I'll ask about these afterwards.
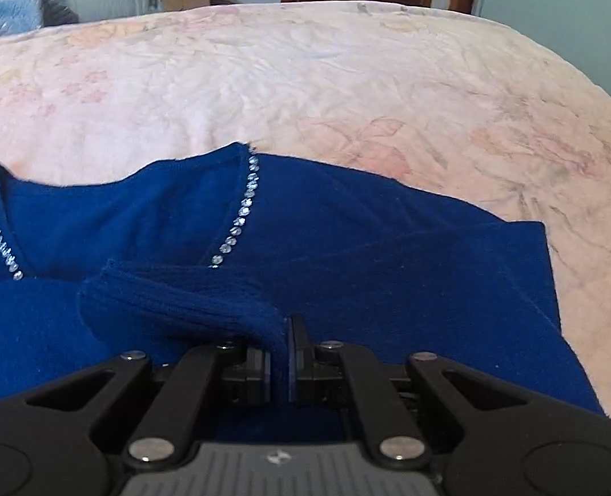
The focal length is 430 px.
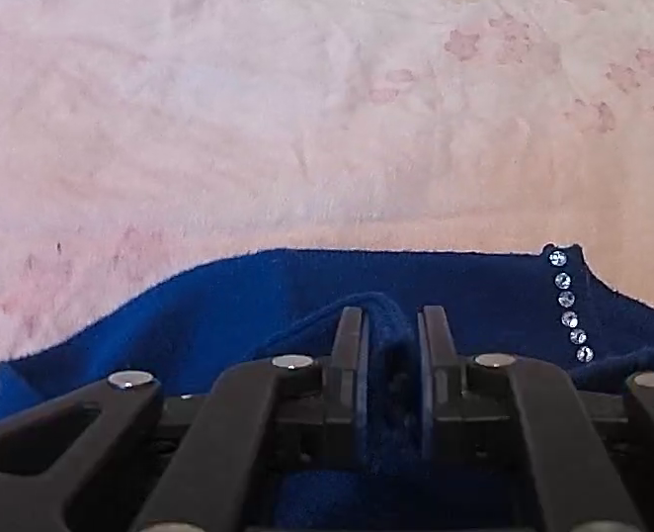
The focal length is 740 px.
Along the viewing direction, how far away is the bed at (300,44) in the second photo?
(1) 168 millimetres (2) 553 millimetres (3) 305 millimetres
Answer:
3
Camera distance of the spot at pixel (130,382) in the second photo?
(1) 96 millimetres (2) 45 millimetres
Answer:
1
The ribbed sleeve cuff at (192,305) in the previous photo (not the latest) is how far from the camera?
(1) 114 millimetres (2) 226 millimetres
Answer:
1
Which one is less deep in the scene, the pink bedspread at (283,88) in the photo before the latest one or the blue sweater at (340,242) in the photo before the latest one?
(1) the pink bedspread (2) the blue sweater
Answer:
2
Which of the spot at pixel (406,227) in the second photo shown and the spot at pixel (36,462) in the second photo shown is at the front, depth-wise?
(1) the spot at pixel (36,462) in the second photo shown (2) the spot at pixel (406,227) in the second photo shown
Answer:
1
